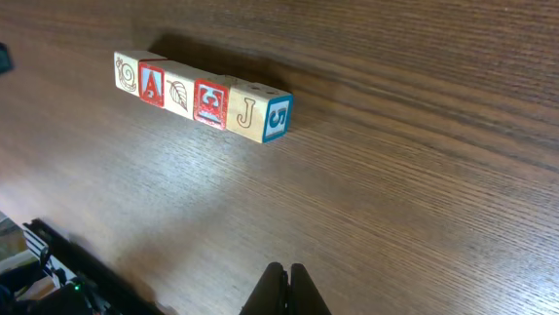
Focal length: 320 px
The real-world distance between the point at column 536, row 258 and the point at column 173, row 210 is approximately twenty-nine centimetres.
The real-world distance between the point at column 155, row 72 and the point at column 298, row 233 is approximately sixteen centimetres.
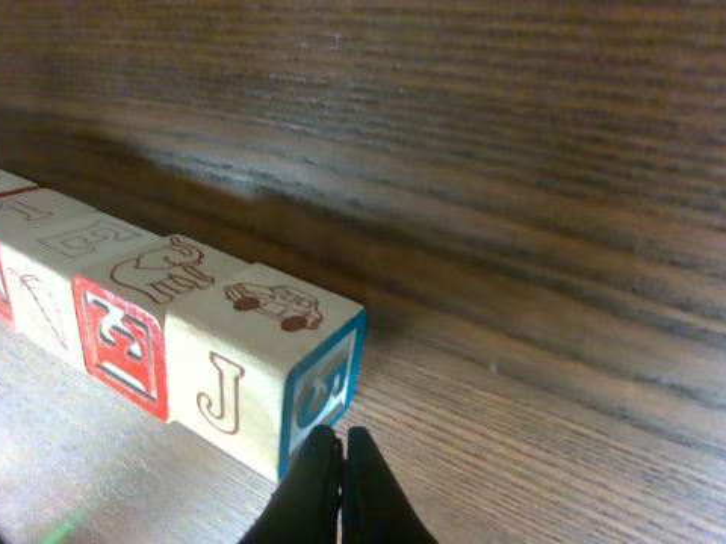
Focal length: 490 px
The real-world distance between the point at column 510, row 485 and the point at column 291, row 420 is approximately five centimetres.
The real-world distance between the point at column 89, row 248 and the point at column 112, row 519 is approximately eighteen centimetres.
